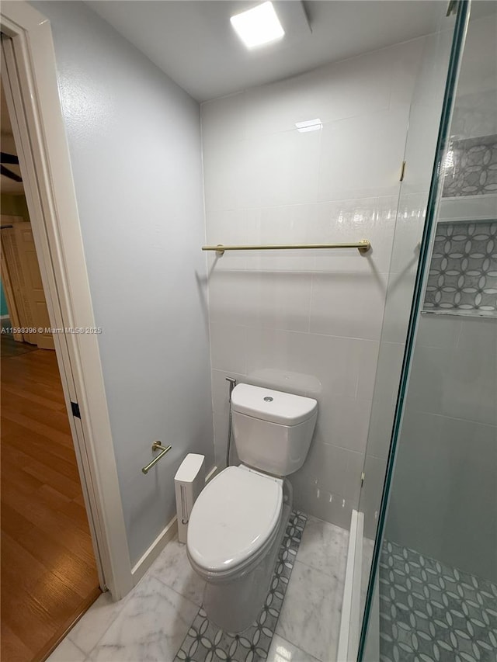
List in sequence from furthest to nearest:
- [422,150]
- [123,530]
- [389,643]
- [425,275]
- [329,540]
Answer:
[329,540] > [123,530] > [389,643] > [422,150] > [425,275]

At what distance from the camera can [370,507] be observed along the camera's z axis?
942 mm

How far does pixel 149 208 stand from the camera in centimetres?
111

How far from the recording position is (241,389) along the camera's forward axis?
4.83ft

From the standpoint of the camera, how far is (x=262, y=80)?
1162 mm

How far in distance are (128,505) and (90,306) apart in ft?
2.96

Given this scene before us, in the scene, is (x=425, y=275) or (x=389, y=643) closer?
(x=425, y=275)

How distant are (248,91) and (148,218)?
778 mm

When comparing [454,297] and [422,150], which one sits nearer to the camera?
[422,150]

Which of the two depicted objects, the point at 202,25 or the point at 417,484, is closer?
the point at 202,25

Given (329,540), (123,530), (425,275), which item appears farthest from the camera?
(329,540)

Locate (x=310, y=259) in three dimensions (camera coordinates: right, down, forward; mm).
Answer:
(299, -346, 1266)

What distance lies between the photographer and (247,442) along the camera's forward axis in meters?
1.40

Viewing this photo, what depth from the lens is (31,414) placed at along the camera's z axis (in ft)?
8.39

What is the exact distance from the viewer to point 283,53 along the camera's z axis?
1007 millimetres

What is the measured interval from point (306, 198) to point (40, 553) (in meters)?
2.25

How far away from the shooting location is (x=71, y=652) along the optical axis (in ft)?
3.31

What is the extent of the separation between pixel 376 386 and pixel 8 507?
226 centimetres

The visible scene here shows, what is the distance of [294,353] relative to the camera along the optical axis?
4.58ft

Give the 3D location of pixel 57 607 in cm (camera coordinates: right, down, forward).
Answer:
(-84, 122, 116)

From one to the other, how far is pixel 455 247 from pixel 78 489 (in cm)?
248

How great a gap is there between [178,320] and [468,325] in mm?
1273

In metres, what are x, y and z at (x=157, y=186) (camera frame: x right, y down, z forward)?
(-0.40, -0.63, 1.14)
